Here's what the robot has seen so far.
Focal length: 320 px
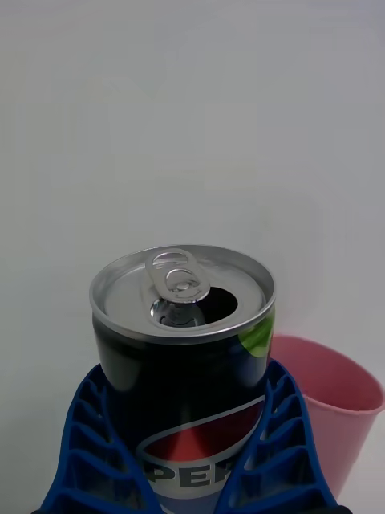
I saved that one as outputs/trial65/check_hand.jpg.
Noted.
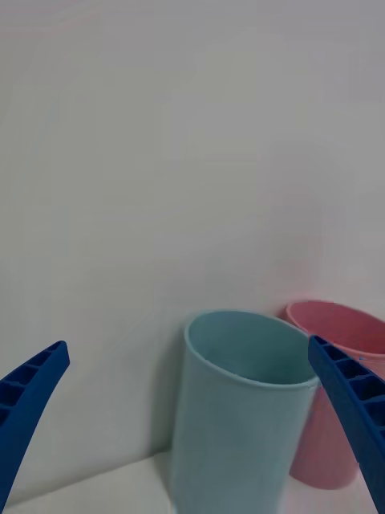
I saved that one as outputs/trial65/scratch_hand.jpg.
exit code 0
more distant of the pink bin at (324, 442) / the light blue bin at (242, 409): The pink bin.
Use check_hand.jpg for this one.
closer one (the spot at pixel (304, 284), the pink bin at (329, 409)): The pink bin at (329, 409).
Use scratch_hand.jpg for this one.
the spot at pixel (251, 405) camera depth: 30 cm.
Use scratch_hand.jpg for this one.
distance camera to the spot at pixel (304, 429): 43 cm.
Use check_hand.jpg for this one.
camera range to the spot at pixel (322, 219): 46 cm.
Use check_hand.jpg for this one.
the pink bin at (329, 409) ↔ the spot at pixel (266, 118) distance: 33 cm.
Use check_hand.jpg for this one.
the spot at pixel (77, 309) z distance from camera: 31 cm.
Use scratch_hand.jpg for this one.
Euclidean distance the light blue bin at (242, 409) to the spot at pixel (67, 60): 36 cm.
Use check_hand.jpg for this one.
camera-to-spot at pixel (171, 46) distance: 28 cm.
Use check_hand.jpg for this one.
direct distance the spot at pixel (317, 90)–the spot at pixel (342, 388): 41 cm.
